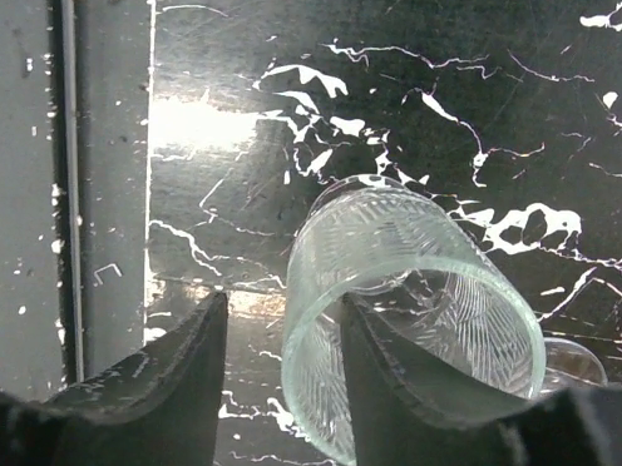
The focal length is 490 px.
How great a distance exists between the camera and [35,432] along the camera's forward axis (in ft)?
0.134

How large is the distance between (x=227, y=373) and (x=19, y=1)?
198 millimetres

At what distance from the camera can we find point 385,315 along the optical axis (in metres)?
0.237

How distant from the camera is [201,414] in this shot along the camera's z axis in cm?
10.0

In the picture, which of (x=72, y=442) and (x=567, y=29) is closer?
(x=72, y=442)

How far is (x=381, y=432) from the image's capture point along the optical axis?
8.2cm

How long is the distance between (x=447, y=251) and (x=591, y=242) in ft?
0.492

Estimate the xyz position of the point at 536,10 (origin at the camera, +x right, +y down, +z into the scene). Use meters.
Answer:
(0.091, -0.090, 0.203)

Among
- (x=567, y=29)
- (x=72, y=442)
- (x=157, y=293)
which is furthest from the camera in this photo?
(x=157, y=293)

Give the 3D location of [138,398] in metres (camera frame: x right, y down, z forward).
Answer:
(-0.025, 0.025, 0.071)

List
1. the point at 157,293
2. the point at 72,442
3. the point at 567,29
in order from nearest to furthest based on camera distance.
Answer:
the point at 72,442, the point at 567,29, the point at 157,293

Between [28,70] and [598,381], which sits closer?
[28,70]

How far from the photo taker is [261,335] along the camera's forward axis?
25.2cm

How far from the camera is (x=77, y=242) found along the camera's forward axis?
0.241m

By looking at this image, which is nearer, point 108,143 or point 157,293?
point 108,143

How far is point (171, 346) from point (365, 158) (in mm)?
146

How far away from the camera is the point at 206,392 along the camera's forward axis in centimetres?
10.6

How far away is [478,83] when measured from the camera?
0.212 meters

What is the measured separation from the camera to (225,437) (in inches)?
10.82

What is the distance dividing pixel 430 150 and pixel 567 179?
64 mm

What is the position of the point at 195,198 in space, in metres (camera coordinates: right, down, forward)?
(-0.055, -0.016, 0.229)

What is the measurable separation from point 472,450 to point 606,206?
0.220 m
